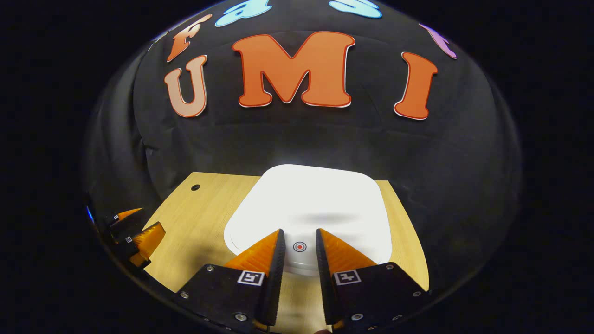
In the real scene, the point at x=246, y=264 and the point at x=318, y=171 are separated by 20.8 cm, point to point.
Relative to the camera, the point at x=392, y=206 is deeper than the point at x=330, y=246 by 40.6 cm.
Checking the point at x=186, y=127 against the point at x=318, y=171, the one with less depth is the point at x=318, y=171.
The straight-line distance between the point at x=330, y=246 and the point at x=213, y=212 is 56.2 cm.
